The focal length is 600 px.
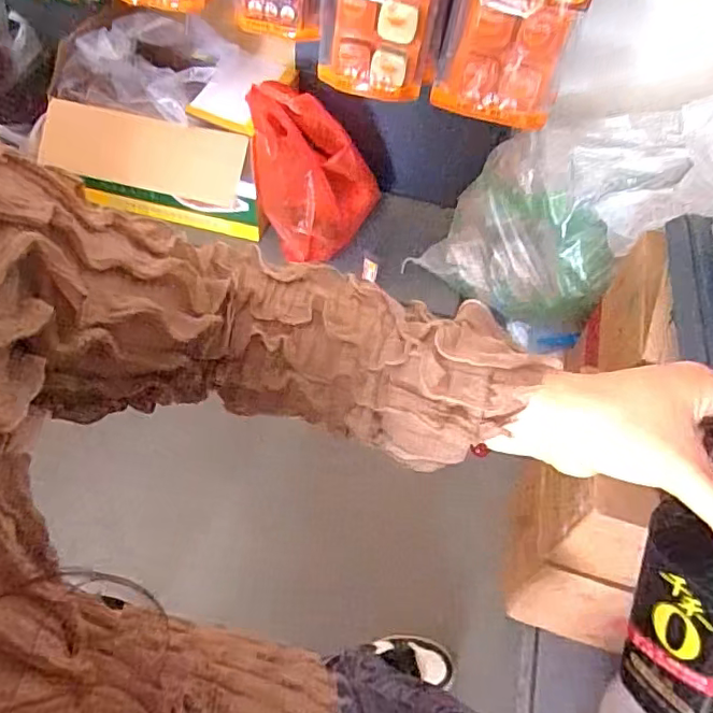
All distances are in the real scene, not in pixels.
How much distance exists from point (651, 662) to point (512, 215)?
97.5 centimetres

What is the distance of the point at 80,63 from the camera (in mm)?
1120

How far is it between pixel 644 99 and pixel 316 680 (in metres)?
1.301

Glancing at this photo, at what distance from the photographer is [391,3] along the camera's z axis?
88.7cm

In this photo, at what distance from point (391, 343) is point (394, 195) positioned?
1.280 meters

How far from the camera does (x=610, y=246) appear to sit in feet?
3.661

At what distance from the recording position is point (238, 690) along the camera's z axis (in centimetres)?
49.0

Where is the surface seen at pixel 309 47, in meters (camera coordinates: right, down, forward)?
(-0.104, -0.676, 1.225)

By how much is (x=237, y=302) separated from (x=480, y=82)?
29.62 inches

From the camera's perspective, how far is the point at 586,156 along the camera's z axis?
3.597 ft

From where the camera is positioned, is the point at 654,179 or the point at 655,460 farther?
the point at 654,179

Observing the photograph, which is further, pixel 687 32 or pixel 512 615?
pixel 687 32

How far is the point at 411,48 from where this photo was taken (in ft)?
3.116

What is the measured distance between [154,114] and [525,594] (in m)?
1.097

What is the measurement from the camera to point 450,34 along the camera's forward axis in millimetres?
915

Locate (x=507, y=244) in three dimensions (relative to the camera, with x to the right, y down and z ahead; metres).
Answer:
(0.314, -0.241, 1.247)

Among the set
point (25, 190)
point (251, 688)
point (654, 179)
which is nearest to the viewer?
point (25, 190)

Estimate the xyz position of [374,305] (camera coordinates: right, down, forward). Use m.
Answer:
(0.010, -0.030, 0.332)

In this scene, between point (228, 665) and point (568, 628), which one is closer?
point (228, 665)

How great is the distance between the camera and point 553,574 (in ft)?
2.837

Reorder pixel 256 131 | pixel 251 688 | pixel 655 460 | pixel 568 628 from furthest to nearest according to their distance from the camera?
pixel 256 131
pixel 568 628
pixel 251 688
pixel 655 460

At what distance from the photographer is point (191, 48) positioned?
1.165 meters

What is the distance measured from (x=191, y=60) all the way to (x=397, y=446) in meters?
1.138
